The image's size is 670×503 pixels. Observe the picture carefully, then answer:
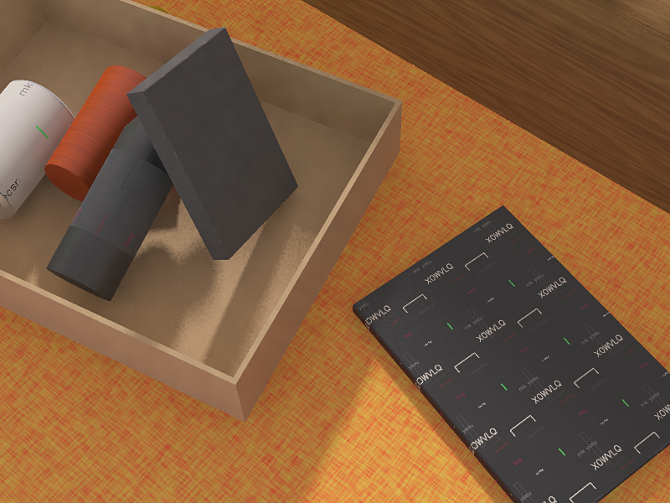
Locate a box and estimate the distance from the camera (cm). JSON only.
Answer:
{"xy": [214, 142], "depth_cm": 84.4}

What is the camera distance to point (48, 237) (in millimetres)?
918

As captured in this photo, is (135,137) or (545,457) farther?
(135,137)

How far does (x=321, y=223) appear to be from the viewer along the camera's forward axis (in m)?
0.920

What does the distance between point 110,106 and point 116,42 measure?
147mm

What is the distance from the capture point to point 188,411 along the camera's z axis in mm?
833

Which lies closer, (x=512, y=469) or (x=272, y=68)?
(x=512, y=469)

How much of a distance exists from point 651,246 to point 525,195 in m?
0.119

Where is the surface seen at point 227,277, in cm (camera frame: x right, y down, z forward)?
(-9.4, 2.3, 89.3)

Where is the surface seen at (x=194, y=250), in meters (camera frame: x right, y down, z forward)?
(-0.125, -0.001, 0.908)

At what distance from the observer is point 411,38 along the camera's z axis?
1341mm

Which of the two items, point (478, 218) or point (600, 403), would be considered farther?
point (478, 218)

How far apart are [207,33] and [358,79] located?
19.8cm

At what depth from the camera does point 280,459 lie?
81.0 cm

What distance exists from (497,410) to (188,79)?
362mm

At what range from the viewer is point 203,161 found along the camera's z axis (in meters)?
0.834

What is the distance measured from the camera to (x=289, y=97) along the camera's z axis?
3.173 ft

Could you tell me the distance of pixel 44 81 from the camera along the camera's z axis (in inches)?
39.83
